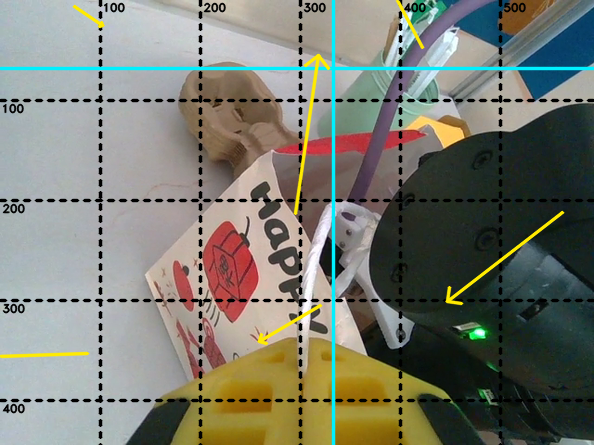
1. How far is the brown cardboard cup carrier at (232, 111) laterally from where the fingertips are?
From here, 87 mm to the left.
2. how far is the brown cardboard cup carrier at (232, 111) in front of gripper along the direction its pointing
About 407 mm, forward only.
